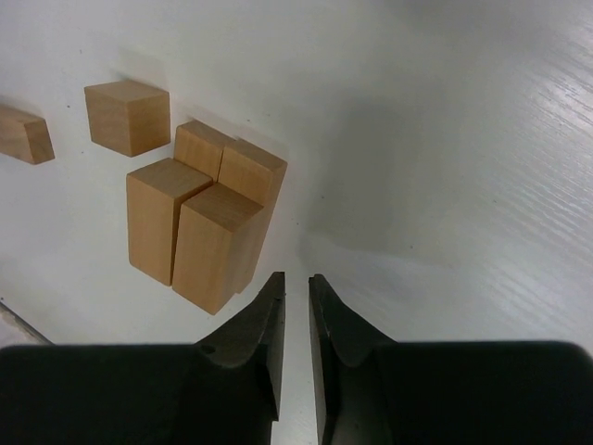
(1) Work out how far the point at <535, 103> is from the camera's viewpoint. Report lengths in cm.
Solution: It's about 11.0 centimeters away.
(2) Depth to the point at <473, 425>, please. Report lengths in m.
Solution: Close to 0.030 meters.
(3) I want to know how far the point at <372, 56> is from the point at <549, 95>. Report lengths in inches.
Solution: About 2.2 inches, straight-line.
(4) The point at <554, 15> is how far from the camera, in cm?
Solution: 10.0 centimeters from the camera.
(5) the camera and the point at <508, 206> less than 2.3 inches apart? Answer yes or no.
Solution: No.
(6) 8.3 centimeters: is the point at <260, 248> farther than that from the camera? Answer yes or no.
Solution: Yes.
